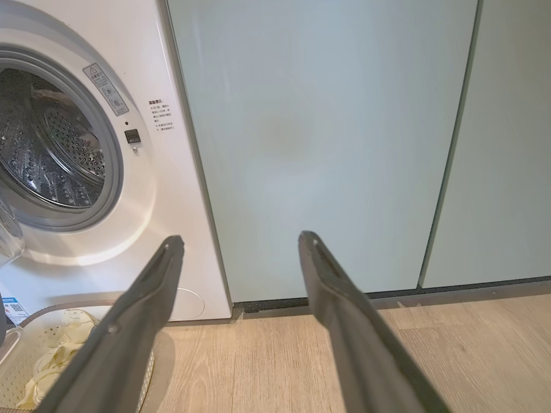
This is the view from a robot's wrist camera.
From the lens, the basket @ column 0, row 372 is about 44.9 centimeters away.
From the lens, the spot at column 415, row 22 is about 39.3 centimeters away.
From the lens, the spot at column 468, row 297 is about 70.7 centimeters away.
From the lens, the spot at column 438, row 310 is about 69.9 centimeters away.
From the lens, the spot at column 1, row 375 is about 44.9 centimeters away.
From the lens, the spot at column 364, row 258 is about 59.5 centimeters away.
